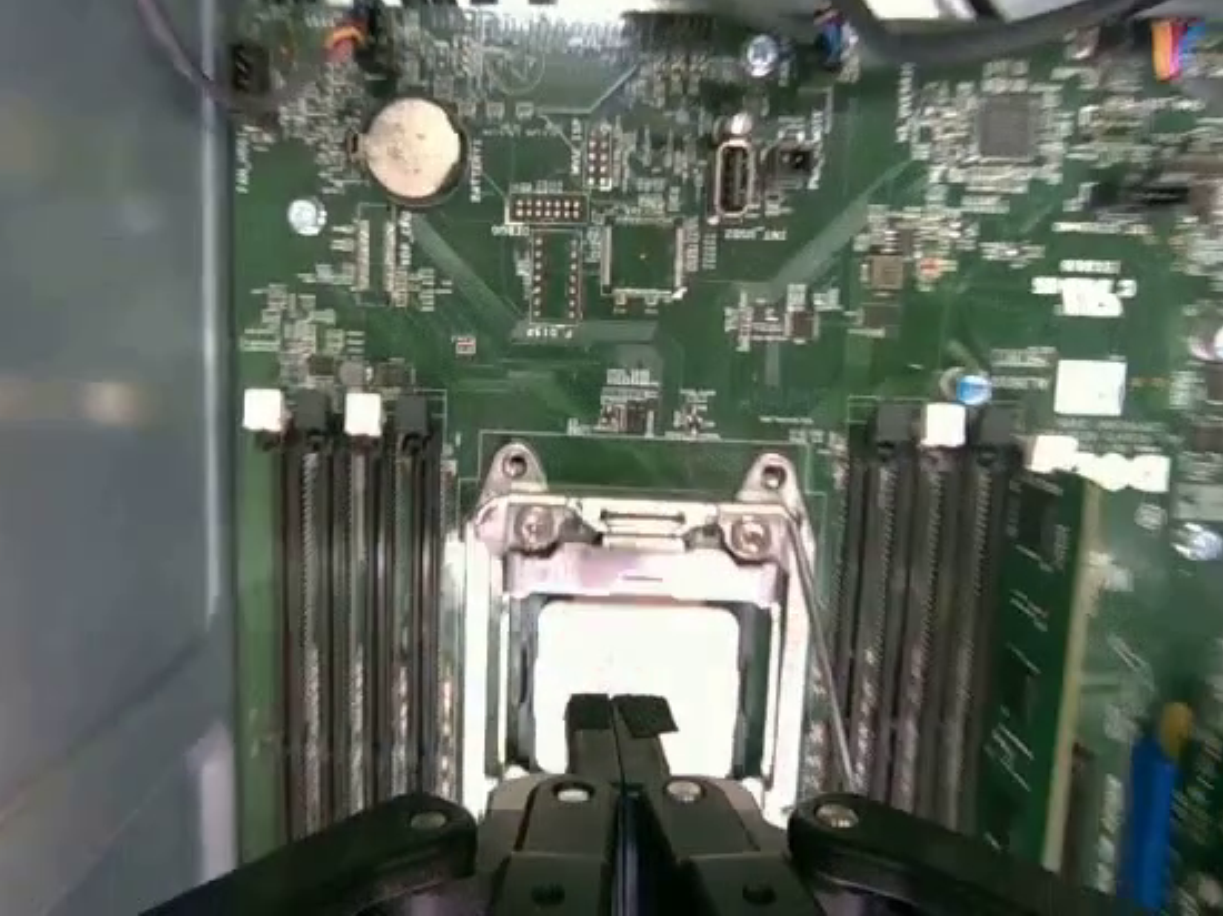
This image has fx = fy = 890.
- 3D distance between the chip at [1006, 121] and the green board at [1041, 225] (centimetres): 2.3
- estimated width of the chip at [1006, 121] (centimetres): 1.3
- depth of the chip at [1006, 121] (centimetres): 18.4
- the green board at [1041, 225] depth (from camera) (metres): 0.186
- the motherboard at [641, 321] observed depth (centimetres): 19.2
